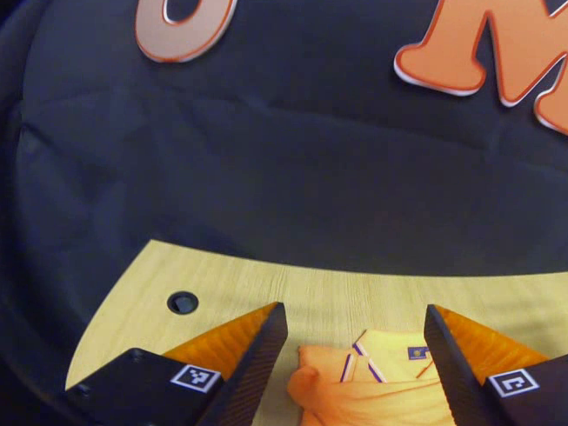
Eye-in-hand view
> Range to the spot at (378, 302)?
~45.6 centimeters
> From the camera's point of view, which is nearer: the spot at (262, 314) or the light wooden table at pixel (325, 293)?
the spot at (262, 314)
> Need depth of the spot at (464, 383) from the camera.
~6.3 centimeters
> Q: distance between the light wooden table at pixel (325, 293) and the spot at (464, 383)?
~43.0 centimeters
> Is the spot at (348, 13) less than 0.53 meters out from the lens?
yes
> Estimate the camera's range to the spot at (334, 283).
~50.3 centimeters
